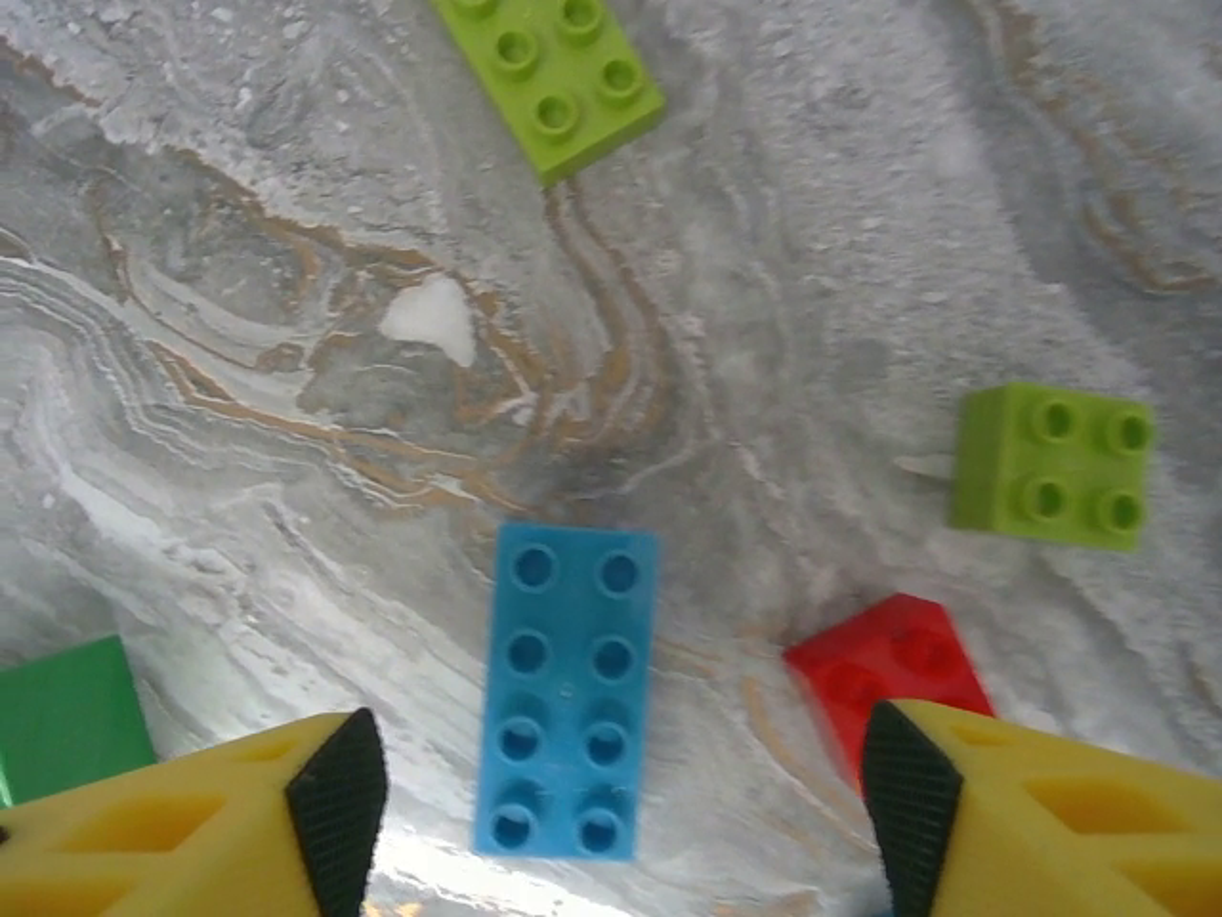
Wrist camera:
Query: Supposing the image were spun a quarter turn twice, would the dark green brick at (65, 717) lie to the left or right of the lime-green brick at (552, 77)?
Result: right
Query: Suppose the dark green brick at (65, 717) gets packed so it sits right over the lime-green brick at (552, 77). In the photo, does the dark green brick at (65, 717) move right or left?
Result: right
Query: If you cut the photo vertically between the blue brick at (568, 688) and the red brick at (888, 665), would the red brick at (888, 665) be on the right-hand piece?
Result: yes
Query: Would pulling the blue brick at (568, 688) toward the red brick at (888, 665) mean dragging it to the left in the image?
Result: no
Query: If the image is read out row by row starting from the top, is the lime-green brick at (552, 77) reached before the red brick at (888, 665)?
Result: yes
